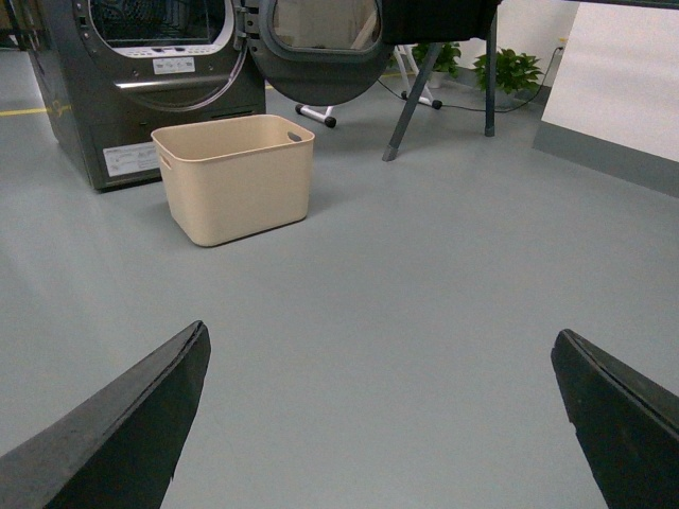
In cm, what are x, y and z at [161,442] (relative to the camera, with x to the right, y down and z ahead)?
(-3.4, 3.5, 8.0)

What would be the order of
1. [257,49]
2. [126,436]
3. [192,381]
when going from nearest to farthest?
1. [126,436]
2. [192,381]
3. [257,49]

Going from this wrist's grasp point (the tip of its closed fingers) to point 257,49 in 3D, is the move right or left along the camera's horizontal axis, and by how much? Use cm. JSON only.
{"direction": "left", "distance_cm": 26.0}

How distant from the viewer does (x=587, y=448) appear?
90mm

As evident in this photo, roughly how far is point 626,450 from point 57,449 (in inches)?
3.81

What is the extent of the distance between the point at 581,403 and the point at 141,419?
0.09 m

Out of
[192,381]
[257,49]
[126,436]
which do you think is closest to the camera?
[126,436]

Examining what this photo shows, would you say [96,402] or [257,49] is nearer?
[96,402]

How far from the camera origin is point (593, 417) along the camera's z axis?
0.09m

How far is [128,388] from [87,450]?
0.01 m

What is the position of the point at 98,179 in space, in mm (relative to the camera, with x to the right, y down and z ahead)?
(-718, -242, 1252)

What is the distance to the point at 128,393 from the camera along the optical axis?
0.07 meters

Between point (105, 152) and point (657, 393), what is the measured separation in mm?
1411

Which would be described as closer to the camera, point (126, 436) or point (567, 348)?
point (126, 436)

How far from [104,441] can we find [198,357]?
3.2cm

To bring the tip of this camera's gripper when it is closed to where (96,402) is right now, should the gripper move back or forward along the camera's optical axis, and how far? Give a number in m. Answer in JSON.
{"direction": "back", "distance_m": 0.029}

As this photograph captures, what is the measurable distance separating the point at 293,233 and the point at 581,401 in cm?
112.6

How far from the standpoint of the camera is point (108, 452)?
0.210 ft

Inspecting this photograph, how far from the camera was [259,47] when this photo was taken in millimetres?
1276

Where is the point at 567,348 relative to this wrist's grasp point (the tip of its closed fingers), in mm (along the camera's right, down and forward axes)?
(41, 1, -7)

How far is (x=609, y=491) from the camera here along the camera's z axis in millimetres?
85

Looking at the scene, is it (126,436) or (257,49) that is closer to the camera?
(126,436)

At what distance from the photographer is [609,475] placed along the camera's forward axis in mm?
81

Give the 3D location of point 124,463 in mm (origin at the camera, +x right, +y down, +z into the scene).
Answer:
(-35, 33, 69)

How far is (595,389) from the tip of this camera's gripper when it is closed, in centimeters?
4.6

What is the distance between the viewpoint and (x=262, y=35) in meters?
1.25

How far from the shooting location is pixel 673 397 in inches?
3.00
